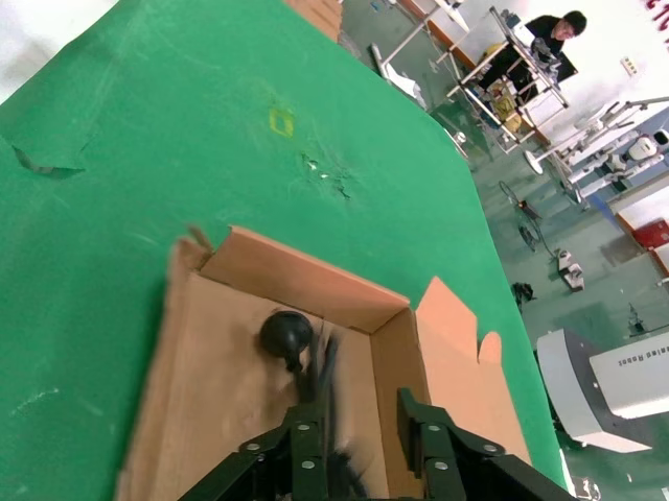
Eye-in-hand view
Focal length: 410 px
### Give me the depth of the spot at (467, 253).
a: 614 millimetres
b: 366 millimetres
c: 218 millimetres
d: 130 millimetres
a

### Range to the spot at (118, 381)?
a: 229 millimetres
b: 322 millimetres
a

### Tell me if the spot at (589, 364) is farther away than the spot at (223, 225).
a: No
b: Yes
b

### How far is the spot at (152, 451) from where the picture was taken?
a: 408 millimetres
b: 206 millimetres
b

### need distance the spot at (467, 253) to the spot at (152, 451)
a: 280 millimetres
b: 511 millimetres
b

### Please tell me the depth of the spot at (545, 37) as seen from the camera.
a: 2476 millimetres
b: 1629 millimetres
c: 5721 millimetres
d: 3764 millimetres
d

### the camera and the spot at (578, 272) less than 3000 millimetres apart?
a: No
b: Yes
a

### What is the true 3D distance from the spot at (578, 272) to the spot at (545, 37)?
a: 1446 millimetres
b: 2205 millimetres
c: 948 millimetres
b

